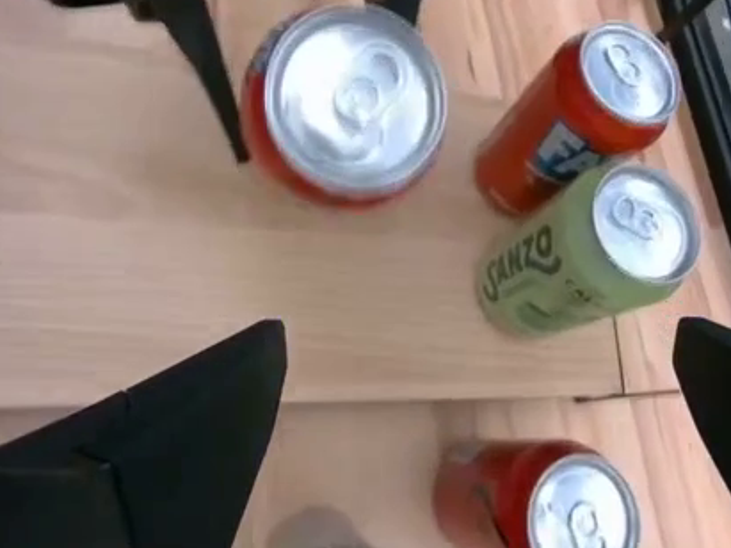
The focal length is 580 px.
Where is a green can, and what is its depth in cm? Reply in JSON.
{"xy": [598, 257], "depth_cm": 23.8}
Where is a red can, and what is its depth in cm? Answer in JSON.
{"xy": [589, 112], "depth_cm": 26.3}
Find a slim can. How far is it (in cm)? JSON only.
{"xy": [344, 86], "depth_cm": 17.0}
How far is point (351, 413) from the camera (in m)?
0.343
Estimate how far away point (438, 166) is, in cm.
36.6
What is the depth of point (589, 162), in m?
0.285
